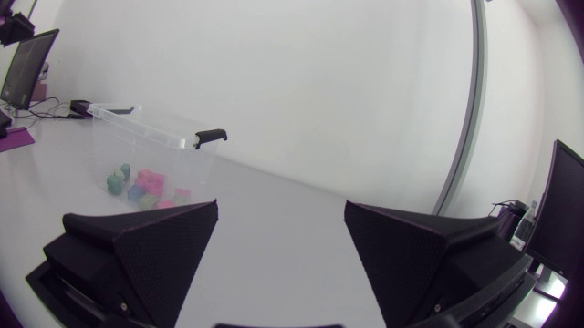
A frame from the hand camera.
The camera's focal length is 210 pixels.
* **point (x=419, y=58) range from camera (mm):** 672
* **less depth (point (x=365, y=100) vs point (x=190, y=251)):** point (x=190, y=251)
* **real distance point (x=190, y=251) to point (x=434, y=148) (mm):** 968
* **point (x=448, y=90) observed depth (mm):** 681
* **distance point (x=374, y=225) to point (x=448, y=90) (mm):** 978
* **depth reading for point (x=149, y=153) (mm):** 263
